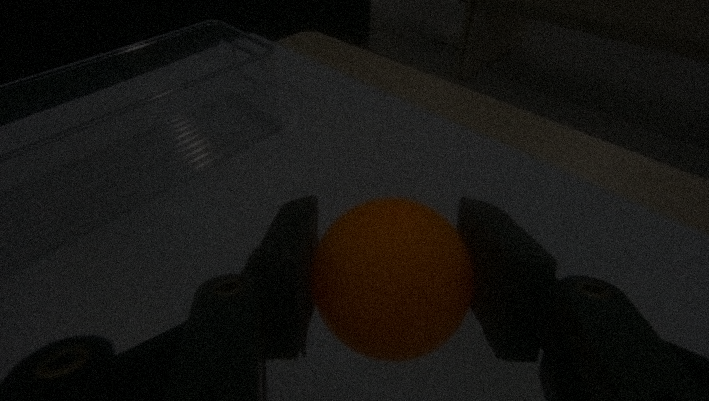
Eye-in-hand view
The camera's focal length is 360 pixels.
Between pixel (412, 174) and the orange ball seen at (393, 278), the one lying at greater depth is pixel (412, 174).
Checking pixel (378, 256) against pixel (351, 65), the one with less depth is pixel (378, 256).
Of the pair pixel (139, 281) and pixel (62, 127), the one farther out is pixel (62, 127).
